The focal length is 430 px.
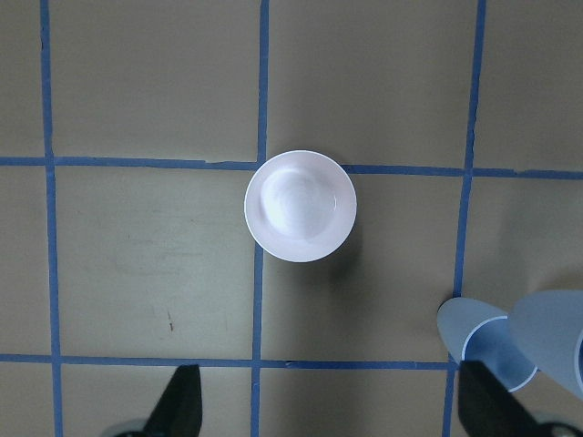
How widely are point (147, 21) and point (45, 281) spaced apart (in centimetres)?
32.3

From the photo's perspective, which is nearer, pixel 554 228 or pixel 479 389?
pixel 479 389

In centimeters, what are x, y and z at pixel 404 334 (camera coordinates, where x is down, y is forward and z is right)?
(14.5, 52.8, 13.1)

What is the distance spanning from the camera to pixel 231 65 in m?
0.47

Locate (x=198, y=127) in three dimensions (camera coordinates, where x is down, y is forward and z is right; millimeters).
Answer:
(-101, 481, -114)

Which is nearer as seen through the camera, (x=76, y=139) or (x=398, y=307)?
(x=76, y=139)

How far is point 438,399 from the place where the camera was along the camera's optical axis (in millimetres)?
543

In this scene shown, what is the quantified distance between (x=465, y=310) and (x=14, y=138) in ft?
1.76

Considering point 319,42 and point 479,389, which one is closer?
point 479,389

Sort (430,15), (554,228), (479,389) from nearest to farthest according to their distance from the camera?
(479,389) → (430,15) → (554,228)

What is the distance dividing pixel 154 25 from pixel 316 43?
17.7 cm

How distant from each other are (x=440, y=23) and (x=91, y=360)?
56.8 centimetres

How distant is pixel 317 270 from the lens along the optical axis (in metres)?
0.51

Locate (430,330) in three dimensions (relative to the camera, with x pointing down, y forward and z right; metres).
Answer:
(0.141, 0.528, 0.163)

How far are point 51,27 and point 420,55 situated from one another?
0.40 metres

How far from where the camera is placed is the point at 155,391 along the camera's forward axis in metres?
0.53

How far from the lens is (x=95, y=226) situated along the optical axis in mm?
495

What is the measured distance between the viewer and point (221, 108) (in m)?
0.48

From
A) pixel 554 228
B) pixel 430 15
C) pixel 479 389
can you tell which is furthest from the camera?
pixel 554 228

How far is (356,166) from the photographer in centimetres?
49.2

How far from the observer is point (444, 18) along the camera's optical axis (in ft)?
1.53

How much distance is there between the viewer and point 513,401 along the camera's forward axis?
11.5 cm

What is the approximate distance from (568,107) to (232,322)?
46.7cm
